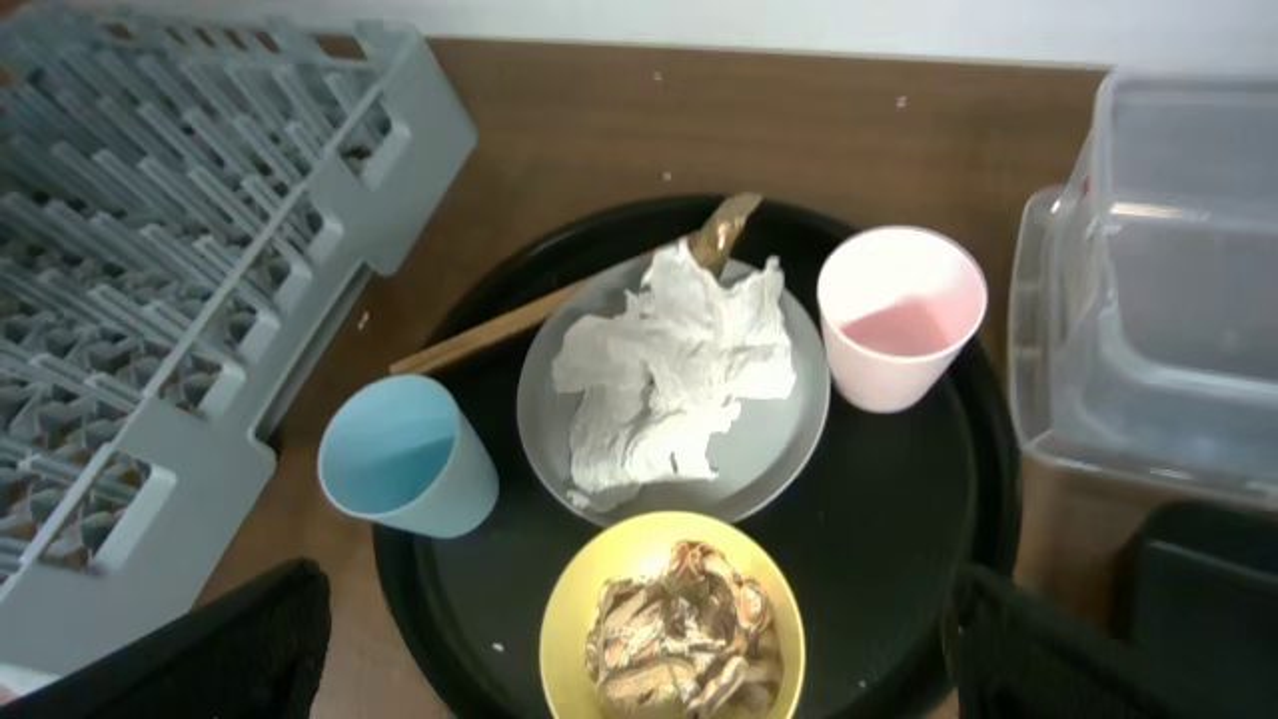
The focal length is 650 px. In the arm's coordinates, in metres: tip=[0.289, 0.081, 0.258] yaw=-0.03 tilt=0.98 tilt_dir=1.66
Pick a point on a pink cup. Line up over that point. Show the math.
Pink cup: pixel (903, 296)
Spot straight below the gripper: (724, 699)
Gap right in the picture ≈ 0.111 m
Gap up in the picture ≈ 0.195 m
Picture right, in the arm's axes = (cos(yaw), sin(yaw)) = (cos(-0.03), sin(-0.03)) = (1.000, -0.030)
Picture up, in the arm's axes = (-sin(yaw), cos(yaw)) = (0.030, 1.000)
Move = gap right × picture right + gap up × picture up = 0.111 × (1.000, -0.030) + 0.195 × (0.030, 1.000) = (0.117, 0.192) m
New position = tip + move = (0.289, 0.081) + (0.117, 0.192) = (0.406, 0.273) m
Distance to move = √(0.117² + 0.192²) = 0.225 m
Lined up before moving (within 0.02 m)? 0.225 ≥ 0.02, so no
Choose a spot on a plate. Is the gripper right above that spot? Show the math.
Plate: pixel (761, 452)
Spot straight below the gripper: (724, 699)
Gap right in the picture ≈ 0.027 m
Gap up in the picture ≈ 0.128 m
Picture right, in the arm's axes = (cos(yaw), sin(yaw)) = (cos(-0.03), sin(-0.03)) = (1.000, -0.030)
Picture up, in the arm's axes = (-sin(yaw), cos(yaw)) = (0.030, 1.000)
Move = gap right × picture right + gap up × picture up = 0.027 × (1.000, -0.030) + 0.128 × (0.030, 1.000) = (0.031, 0.127) m
New position = tip + move = (0.289, 0.081) + (0.031, 0.127) = (0.320, 0.208) m
Distance to move = √(0.031² + 0.127²) = 0.131 m
Lined up (within 0.02 m)? 0.131 ≥ 0.02, so no
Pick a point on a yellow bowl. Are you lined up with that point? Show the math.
Yellow bowl: pixel (628, 552)
Spot straight below the gripper: (724, 699)
Gap right in the picture ≈ -0.045 m
Gap up in the picture ≈ 0.067 m
Picture right, in the arm's axes = (cos(yaw), sin(yaw)) = (cos(-0.03), sin(-0.03)) = (1.000, -0.030)
Picture up, in the arm's axes = (-sin(yaw), cos(yaw)) = (0.030, 1.000)
Move = gap right × picture right + gap up × picture up = -0.045 × (1.000, -0.030) + 0.067 × (0.030, 1.000) = (-0.043, 0.068) m
New position = tip + move = (0.289, 0.081) + (-0.043, 0.068) = (0.246, 0.149) m
Distance to move = √((-0.043)² + 0.068²) = 0.080 m
Lined up (within 0.02 m)? 0.080 ≥ 0.02, so no
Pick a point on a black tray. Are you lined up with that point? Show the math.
Black tray: pixel (899, 508)
Spot straight below the gripper: (724, 699)
Gap right in the picture ≈ 0.097 m
Gap up in the picture ≈ 0.093 m
Picture right, in the arm's axes = (cos(yaw), sin(yaw)) = (cos(-0.03), sin(-0.03)) = (1.000, -0.030)
Picture up, in the arm's axes = (-sin(yaw), cos(yaw)) = (0.030, 1.000)
Move = gap right × picture right + gap up × picture up = 0.097 × (1.000, -0.030) + 0.093 × (0.030, 1.000) = (0.100, 0.090) m
New position = tip + move = (0.289, 0.081) + (0.100, 0.090) = (0.389, 0.171) m
Distance to move = √(0.100² + 0.090²) = 0.135 m
Lined up (within 0.02 m)? 0.135 ≥ 0.02, so no
